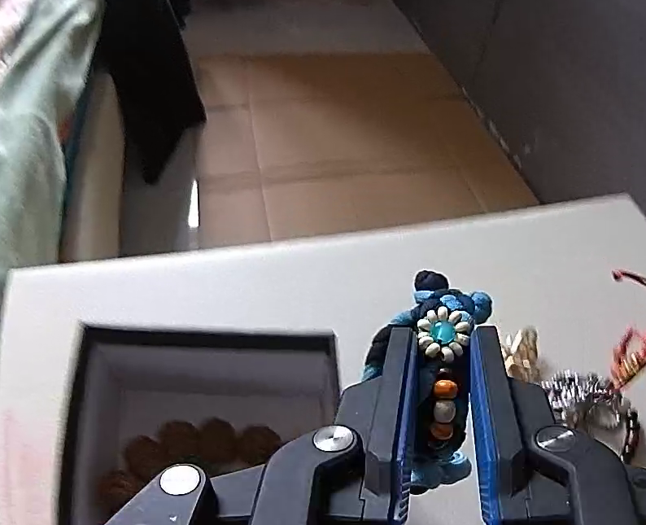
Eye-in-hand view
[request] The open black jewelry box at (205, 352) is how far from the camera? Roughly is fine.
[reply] 19 cm
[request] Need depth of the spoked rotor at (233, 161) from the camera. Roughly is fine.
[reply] no spoked rotor visible
